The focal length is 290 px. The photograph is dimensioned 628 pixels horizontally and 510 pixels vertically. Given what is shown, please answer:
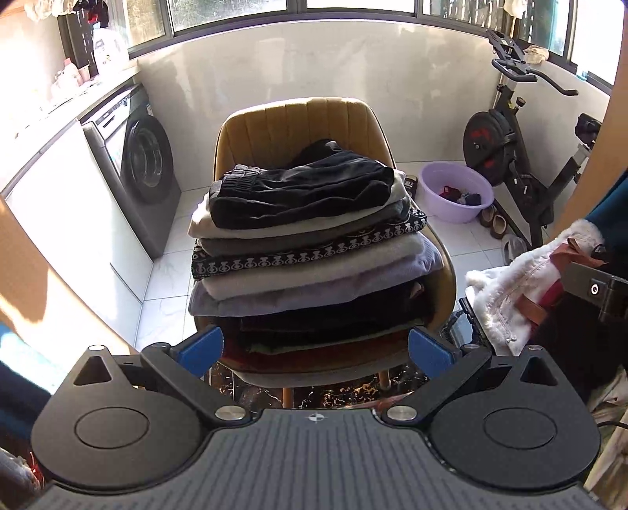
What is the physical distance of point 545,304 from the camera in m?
0.516

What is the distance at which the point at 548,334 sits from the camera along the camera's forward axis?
46.0 centimetres

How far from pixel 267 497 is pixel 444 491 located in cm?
3.1

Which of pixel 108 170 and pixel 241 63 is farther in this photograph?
pixel 241 63

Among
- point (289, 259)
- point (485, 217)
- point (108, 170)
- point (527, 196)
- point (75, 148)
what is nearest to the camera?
point (289, 259)

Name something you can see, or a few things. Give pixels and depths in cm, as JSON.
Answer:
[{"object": "black garment", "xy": [302, 192], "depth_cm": 48.1}, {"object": "washing machine", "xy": [137, 169], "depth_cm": 120.4}, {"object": "mustard chair", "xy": [294, 122], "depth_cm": 68.3}]

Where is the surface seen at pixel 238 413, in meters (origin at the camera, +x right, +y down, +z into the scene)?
(-0.018, 0.036, 0.062)

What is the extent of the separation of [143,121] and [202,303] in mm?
1257

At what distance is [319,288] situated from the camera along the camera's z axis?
509 mm

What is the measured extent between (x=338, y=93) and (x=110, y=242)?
1.429 meters

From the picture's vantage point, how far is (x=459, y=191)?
1632 mm

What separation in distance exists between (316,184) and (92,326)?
2.927 feet

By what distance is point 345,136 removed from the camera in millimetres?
707

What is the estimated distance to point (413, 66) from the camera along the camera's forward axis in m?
1.397

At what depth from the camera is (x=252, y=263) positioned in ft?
1.618

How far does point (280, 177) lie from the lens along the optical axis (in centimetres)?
54.7

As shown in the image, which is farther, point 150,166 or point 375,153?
point 150,166

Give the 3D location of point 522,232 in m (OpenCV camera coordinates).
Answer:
(1.183, -0.168, 1.364)
